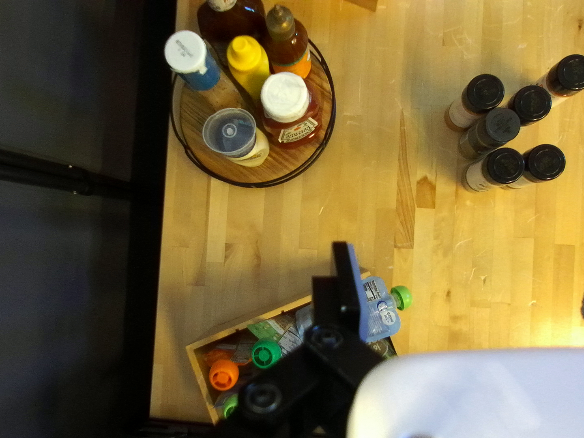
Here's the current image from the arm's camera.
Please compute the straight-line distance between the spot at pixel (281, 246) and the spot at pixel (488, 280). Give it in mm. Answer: 305
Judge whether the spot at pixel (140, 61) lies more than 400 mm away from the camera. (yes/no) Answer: yes
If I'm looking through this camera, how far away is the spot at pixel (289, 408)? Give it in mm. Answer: 93
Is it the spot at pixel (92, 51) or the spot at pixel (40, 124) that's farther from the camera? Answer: spot at pixel (92, 51)
